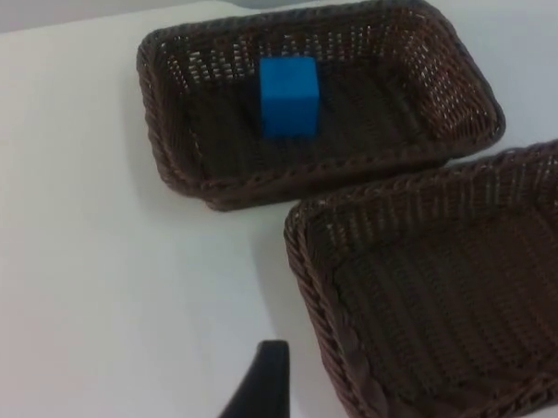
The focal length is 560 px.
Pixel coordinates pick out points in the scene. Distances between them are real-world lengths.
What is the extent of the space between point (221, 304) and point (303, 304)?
0.066 metres

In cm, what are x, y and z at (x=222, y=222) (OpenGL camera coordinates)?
(-4.9, -1.2, -49.1)

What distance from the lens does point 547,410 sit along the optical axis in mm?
414

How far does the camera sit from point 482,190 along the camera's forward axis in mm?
468

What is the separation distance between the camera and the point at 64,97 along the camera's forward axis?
1.845 ft

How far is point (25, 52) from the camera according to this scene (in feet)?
1.952

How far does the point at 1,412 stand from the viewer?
0.396 metres

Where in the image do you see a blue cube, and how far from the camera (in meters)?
[289,95], 0.481 meters

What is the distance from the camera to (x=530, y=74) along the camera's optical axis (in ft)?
2.007

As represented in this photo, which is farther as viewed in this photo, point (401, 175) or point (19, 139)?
point (19, 139)

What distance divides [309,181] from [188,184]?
9.3 cm

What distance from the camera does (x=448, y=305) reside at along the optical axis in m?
0.444

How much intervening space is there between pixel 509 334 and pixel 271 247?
0.198 meters

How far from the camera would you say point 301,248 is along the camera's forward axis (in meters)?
0.407

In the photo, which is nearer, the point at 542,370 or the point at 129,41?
the point at 542,370

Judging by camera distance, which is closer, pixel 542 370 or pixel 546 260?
pixel 542 370

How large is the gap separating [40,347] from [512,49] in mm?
556

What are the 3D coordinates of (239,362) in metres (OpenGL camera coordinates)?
(-0.029, -0.115, -0.423)
